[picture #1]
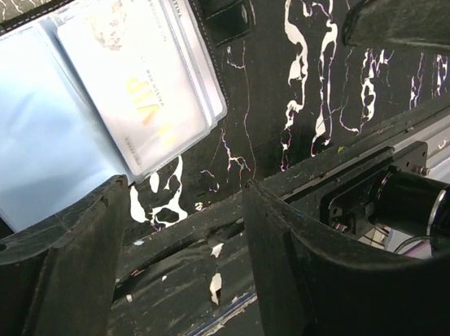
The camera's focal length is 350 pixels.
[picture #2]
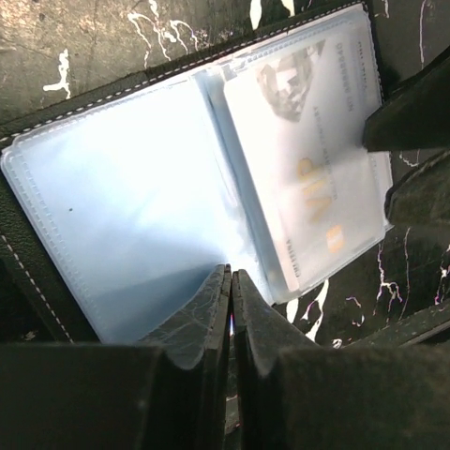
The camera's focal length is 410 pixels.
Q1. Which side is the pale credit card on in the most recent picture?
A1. right

